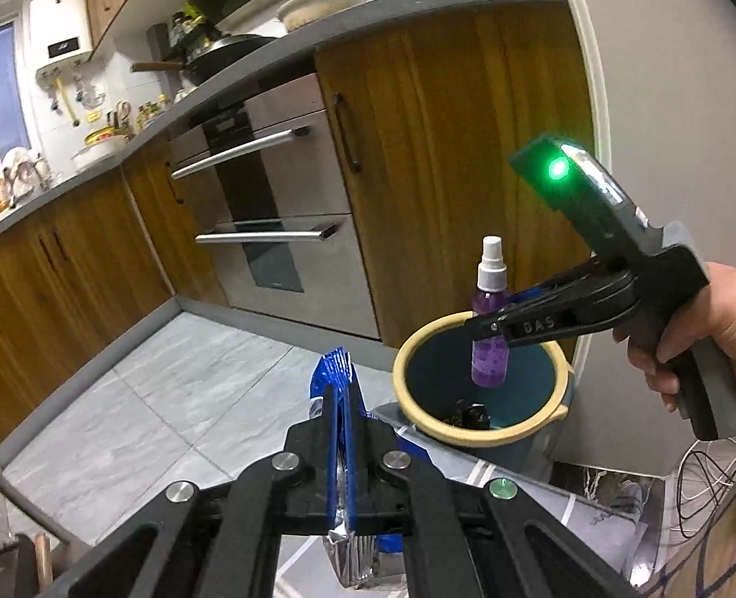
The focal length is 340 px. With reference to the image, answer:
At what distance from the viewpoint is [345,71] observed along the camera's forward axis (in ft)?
1.539

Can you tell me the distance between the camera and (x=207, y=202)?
854 mm

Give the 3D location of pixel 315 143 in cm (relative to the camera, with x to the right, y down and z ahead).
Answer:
(-9.4, -29.5, 58.2)

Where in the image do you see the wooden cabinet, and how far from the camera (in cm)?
(451,175), 49.5 cm

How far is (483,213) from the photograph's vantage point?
0.503 m

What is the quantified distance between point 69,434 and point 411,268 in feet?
4.233

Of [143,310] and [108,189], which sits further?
[143,310]

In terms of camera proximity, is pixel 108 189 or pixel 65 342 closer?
pixel 65 342

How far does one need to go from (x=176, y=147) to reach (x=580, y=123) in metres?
0.973

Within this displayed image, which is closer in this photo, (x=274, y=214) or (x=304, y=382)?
(x=274, y=214)

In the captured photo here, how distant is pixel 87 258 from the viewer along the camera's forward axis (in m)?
0.974

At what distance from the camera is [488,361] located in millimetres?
258

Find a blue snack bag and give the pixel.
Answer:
(336,371)

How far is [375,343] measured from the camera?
0.820 m

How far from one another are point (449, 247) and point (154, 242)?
1219 mm

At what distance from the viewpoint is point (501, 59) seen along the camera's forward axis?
0.350 m

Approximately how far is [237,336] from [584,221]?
118.1 centimetres

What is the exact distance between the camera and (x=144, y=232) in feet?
3.897

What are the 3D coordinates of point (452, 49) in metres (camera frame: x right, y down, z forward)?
(0.131, -0.358, 0.374)

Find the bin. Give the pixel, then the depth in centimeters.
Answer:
[484, 437], 35.5 centimeters
